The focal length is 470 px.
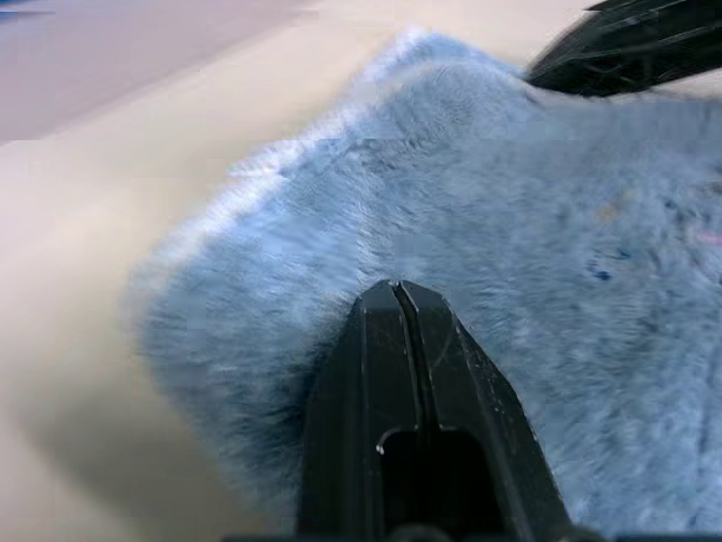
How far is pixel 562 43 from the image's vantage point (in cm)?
16.0

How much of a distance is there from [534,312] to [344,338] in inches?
1.71

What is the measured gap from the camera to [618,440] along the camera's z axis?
78 mm

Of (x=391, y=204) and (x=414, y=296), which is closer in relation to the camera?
(x=414, y=296)

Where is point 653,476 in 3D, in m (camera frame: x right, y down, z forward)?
(0.048, 0.034, 0.075)

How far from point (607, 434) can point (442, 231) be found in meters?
0.054

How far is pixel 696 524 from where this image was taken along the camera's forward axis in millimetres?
70

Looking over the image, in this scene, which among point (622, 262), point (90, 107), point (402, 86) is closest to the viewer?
point (622, 262)

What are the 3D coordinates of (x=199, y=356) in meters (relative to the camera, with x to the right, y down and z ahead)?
(-0.029, 0.015, 0.083)

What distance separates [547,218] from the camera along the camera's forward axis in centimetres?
11.2

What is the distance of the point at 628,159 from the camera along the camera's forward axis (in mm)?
130

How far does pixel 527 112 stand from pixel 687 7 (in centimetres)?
5.5

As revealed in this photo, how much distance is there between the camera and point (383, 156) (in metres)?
0.124

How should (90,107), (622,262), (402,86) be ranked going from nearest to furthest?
(622,262) → (402,86) → (90,107)

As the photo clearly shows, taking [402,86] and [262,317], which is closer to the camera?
[262,317]

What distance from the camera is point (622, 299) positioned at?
0.096 metres

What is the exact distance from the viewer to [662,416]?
0.263 feet

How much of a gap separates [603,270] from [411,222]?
1.72 inches

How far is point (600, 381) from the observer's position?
8.5cm

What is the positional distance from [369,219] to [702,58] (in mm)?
114

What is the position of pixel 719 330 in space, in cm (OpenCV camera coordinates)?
(6.8, 1.1, 8.8)

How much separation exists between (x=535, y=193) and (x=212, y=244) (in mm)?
79
